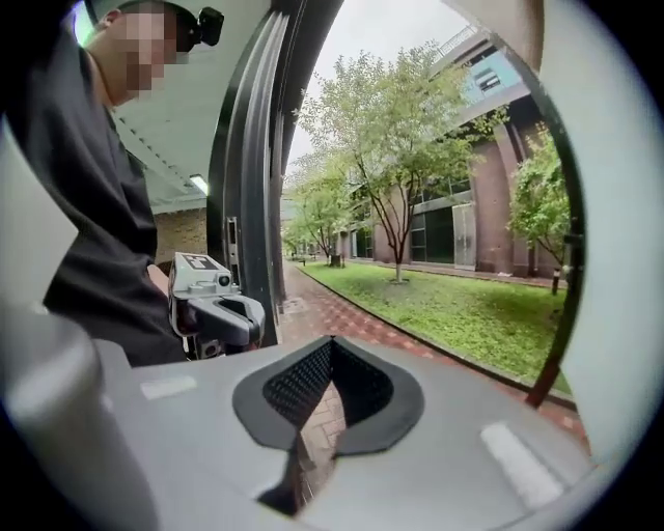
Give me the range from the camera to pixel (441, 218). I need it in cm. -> roughly 586.0 centimeters
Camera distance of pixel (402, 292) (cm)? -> roughly 340.5 centimeters
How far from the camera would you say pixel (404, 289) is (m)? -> roughly 3.616 meters
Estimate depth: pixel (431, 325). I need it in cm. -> roughly 188.5 centimeters
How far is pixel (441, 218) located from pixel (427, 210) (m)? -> roughly 0.805 meters
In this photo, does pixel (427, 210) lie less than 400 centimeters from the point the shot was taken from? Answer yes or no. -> no
